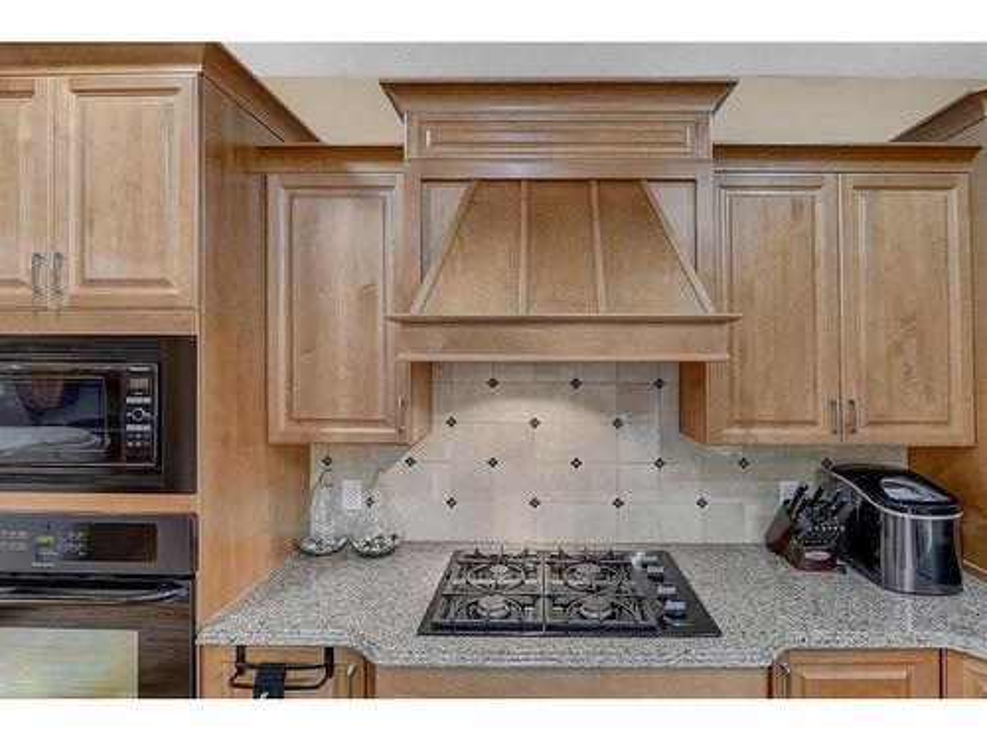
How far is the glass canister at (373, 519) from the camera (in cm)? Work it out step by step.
Edge pixels: (384, 471), (353, 550)
Actual span ≈ 30.6 cm
Span in the image = √((384 - 353)² + (550 - 471)²) = 85 px
Focal length ≈ 680 px
Distance from the camera = focal length × actual span / span in the image = 680 × 30.6 / 85 = 244.8 cm
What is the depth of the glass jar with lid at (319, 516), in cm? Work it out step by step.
Edge pixels: (329, 463), (303, 554)
Actual span ≈ 33.9 cm
Span in the image = √((329 - 303)² + (554 - 463)²) = 95 px
Distance from the camera = focal length × actual span / span in the image = 680 × 33.9 / 95 = 242.7 cm
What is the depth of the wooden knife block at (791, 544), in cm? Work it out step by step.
Edge pixels: (769, 524), (836, 563)
Actual span ≈ 26.1 cm
Span in the image = √((836 - 769)² + (563 - 524)²) = 78 px
Distance from the camera = focal length × actual span / span in the image = 680 × 26.1 / 78 = 227.5 cm
